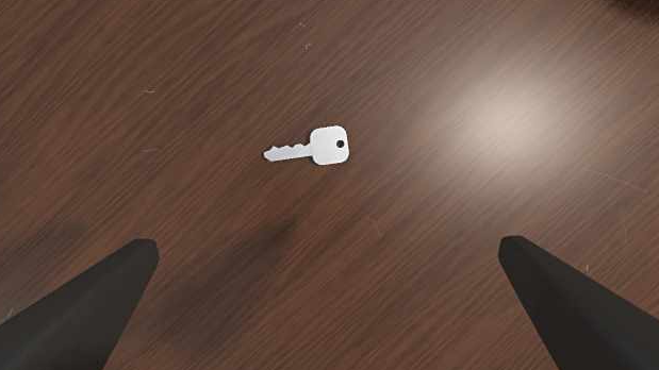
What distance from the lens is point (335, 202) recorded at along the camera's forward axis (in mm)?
201

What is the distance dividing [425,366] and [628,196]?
0.140m

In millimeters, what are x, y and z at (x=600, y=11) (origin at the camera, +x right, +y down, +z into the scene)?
(137, -88, 200)

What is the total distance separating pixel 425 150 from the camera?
201 millimetres

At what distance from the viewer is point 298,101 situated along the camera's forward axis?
0.643 ft

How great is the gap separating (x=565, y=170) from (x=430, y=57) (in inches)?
3.62

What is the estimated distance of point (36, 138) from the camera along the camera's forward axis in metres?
0.191

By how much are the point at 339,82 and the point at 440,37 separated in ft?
0.181

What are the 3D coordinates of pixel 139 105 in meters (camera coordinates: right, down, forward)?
(-0.093, -0.039, 0.192)

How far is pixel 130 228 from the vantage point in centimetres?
19.7

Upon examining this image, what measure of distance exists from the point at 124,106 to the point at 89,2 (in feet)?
0.167

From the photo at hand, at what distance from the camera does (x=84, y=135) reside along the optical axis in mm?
192

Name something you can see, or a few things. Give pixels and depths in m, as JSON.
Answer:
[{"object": "key", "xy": [316, 147], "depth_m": 0.195}]

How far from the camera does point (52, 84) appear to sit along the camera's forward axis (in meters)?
0.189

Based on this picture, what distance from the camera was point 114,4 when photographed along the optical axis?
18.8 cm
